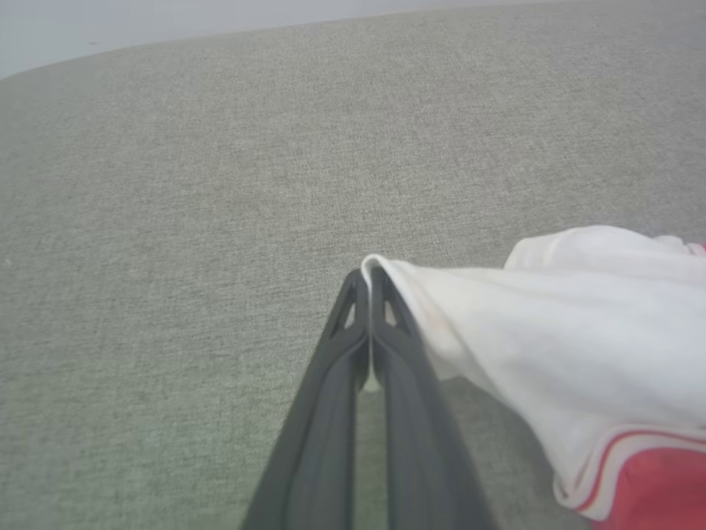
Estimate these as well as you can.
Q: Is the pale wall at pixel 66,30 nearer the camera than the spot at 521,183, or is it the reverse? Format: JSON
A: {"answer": "spot at 521,183"}
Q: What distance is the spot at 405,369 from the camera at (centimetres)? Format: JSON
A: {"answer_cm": 7.0}
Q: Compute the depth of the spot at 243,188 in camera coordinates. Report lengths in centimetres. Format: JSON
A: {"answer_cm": 18.7}
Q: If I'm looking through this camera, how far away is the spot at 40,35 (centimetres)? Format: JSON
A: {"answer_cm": 50.5}
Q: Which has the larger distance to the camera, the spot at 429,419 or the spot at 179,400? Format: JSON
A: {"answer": "spot at 179,400"}
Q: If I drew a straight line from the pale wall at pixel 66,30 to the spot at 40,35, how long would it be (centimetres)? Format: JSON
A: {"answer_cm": 4.1}
